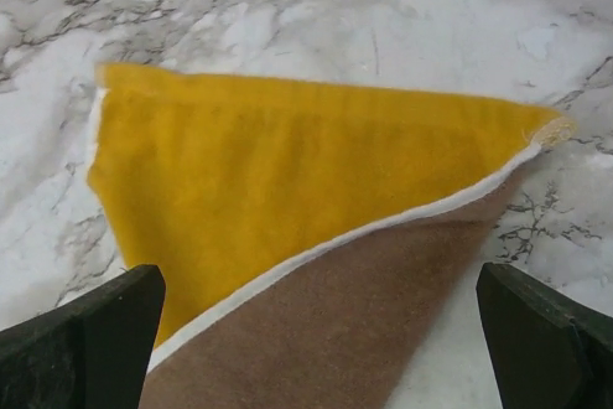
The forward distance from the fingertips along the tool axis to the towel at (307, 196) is 3.2 in.
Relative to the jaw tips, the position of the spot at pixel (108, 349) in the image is lower.
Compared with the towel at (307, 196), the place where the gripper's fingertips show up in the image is lower.
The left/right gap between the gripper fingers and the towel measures 0.4 in left.
